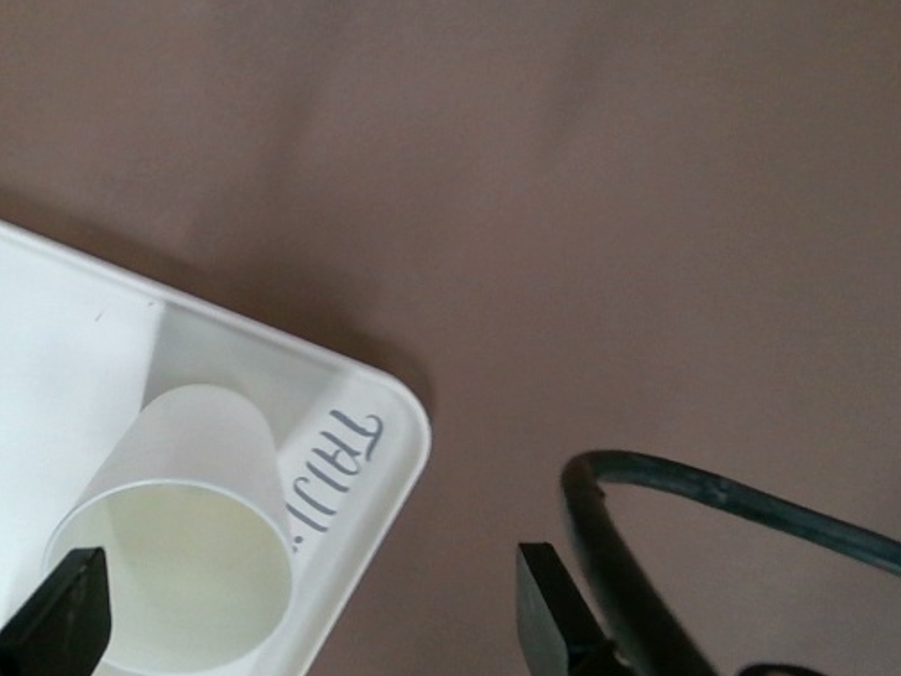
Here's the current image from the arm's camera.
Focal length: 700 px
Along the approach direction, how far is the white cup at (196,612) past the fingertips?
about 4.3 cm

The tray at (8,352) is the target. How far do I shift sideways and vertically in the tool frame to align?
12.2 cm left, 2.9 cm up

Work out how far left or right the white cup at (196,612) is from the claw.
3.8 cm left

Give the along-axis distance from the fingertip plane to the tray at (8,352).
about 10.6 cm

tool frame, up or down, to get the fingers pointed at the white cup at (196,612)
down

